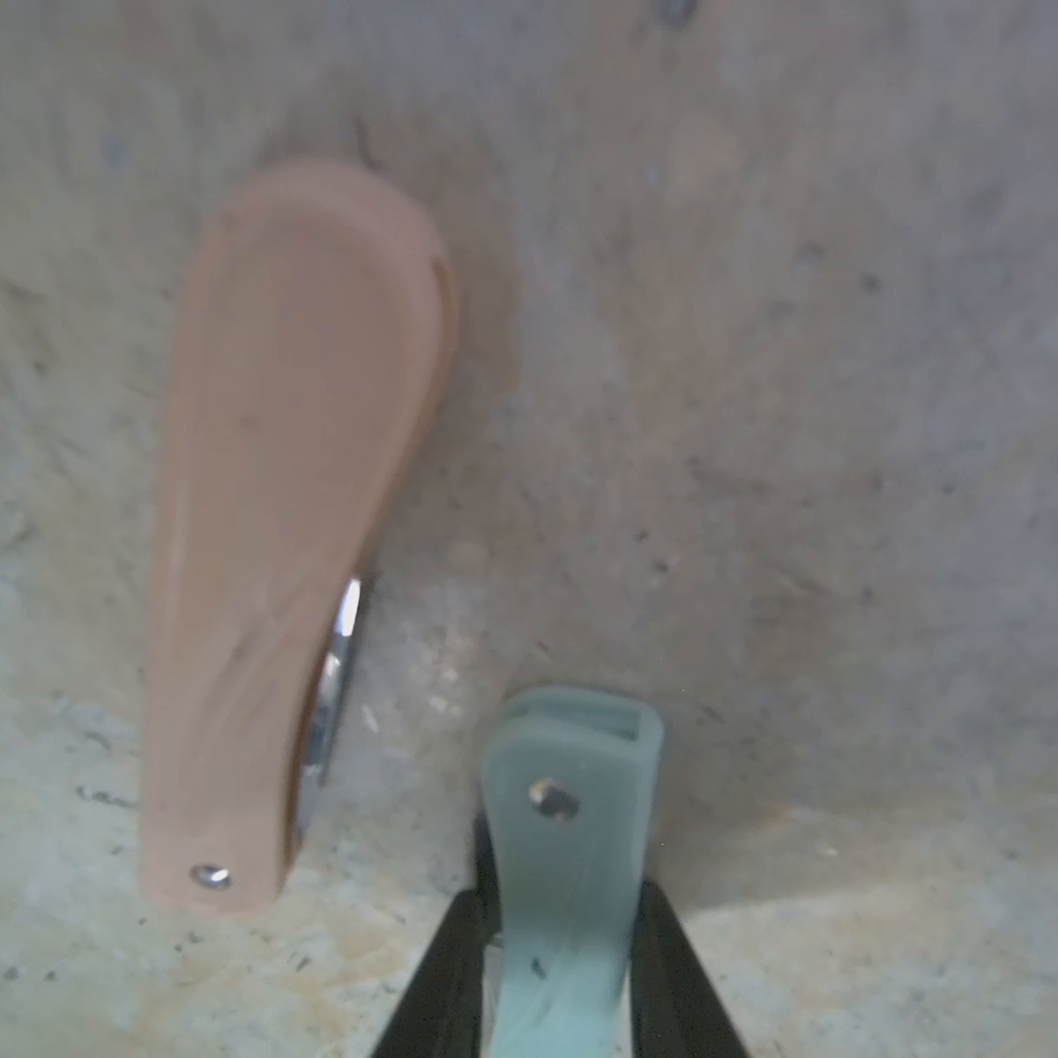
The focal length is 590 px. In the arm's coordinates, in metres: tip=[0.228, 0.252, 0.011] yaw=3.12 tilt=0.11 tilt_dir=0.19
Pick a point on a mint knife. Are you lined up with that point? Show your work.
Mint knife: at (572, 824)
Spot straight below the gripper: (568, 894)
Gap right in the picture ≈ 0.001 m
Gap up in the picture ≈ 0.023 m
Picture right, in the arm's axes = (cos(yaw), sin(yaw)) = (cos(3.12), sin(3.12)) = (-1.000, 0.022)
Picture up, in the arm's axes = (-sin(yaw), cos(yaw)) = (-0.022, -1.000)
Move = gap right * picture right + gap up * picture up = 0.001 * (-1.000, 0.022) + 0.023 * (-0.022, -1.000) = (-0.002, -0.023) m
Goal = tip + move = (0.228, 0.252) + (-0.002, -0.023) = (0.226, 0.229) m
Distance to move = sqrt((-0.002)^2 + (-0.023)^2) = 0.023 m
Lined up (within 0.02 m)? 0.023 >= 0.02, so no
